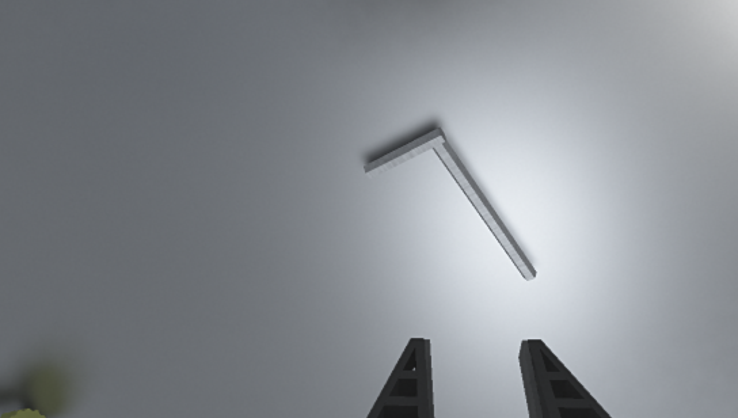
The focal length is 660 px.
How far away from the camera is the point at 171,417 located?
0.913ft

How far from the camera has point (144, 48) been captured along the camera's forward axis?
0.558ft

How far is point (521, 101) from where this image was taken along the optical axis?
0.580ft

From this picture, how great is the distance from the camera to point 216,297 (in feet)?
0.755

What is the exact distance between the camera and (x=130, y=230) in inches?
8.31

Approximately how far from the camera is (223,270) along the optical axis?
22.2cm

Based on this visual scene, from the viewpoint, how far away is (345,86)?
175 millimetres

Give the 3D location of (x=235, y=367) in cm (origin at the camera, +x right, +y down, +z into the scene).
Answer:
(-5.1, 6.1, 25.5)

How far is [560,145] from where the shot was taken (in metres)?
0.186

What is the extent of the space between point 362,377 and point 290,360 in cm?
2.9

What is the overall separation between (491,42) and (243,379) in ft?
0.540

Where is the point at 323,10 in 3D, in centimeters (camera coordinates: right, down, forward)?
(-1.1, -4.9, 16.2)
